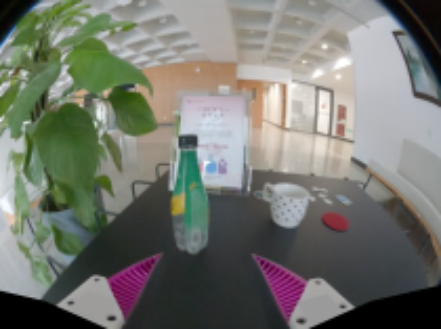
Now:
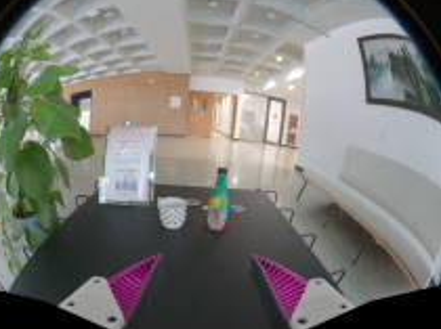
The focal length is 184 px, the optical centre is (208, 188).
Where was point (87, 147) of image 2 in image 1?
[146, 120]
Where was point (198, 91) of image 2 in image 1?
[246, 80]
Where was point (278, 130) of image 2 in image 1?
[327, 121]
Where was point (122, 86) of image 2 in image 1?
[167, 76]
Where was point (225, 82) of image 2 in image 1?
[273, 71]
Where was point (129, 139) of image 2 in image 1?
[213, 106]
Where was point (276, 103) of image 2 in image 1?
[324, 93]
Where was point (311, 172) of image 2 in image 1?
[377, 165]
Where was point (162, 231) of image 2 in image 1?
[278, 231]
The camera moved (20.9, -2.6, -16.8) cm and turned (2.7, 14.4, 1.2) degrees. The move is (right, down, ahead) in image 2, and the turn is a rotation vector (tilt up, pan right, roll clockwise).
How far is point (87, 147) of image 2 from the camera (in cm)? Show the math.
In image 1: (146, 120)
Lens distortion: too large to triangulate
Depth by eye ≈ 76.0 cm
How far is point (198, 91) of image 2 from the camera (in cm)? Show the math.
In image 1: (246, 80)
Lens distortion: too large to triangulate
Depth by eye ≈ 691.3 cm
